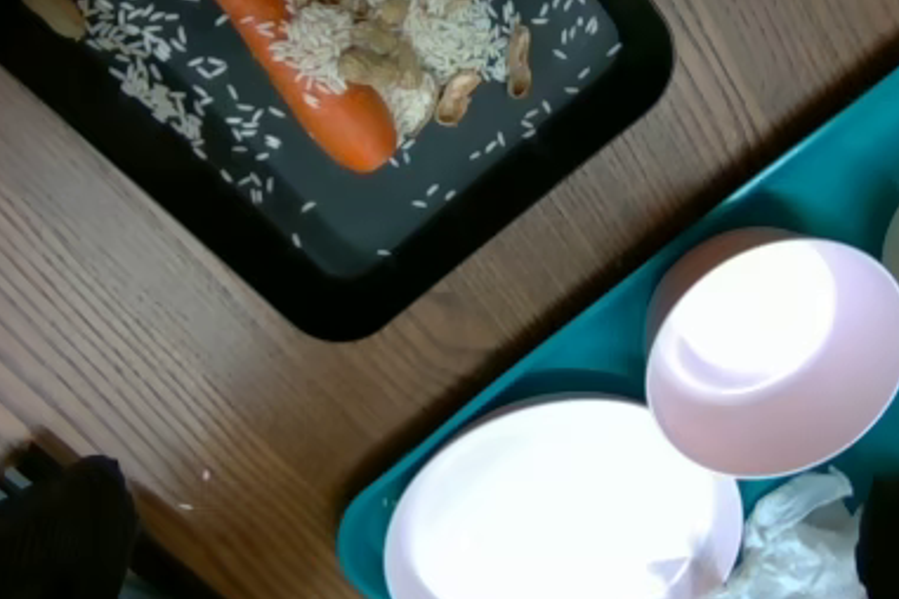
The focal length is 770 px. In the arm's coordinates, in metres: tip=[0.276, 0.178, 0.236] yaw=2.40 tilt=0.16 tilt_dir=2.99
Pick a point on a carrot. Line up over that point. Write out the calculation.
Carrot: at (350, 128)
Spot straight below the gripper: (419, 106)
Gap right in the picture ≈ -0.027 m
Gap up in the picture ≈ -0.004 m
Picture right, in the arm's axes = (cos(yaw), sin(yaw)) = (cos(2.40), sin(2.40)) = (-0.737, 0.675)
Picture up, in the arm's axes = (-sin(yaw), cos(yaw)) = (-0.675, -0.737)
Move = gap right * picture right + gap up * picture up = -0.027 * (-0.737, 0.675) + (-0.004) * (-0.675, -0.737) = (0.023, -0.015) m
New position = tip + move = (0.276, 0.178) + (0.023, -0.015) = (0.299, 0.163) m
Length of the move = sqrt(0.023^2 + (-0.015)^2) = 0.027 m
Lined up already (within 0.02 m)? 0.027 >= 0.02, so no
